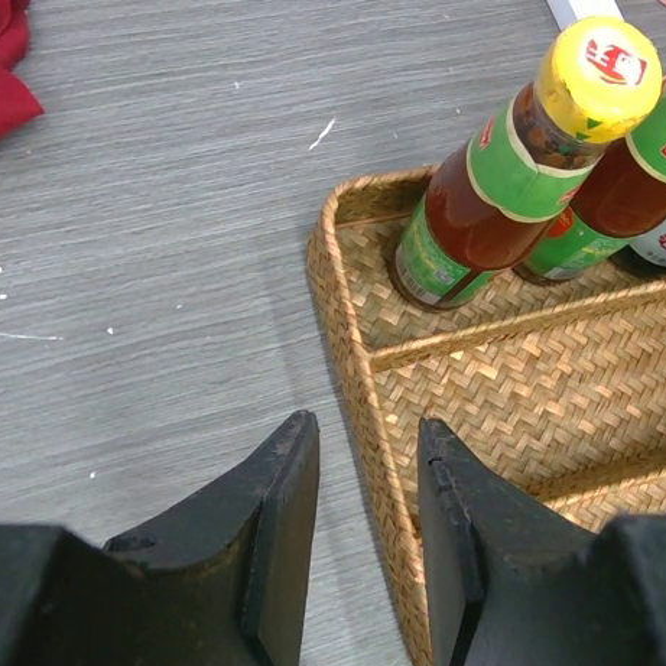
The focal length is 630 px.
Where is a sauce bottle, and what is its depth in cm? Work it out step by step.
Pixel: (504, 184)
Edges: (482, 130), (567, 202)
Size in the image = sqrt((567 - 482)**2 + (202 - 130)**2) = 111 px
True size ~ 3.8 cm
Depth = focal length * true size / size in the image = 630 * 3.8 / 111 = 21.6 cm
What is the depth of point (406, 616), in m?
0.29
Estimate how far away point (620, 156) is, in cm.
24.2
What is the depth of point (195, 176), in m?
0.34
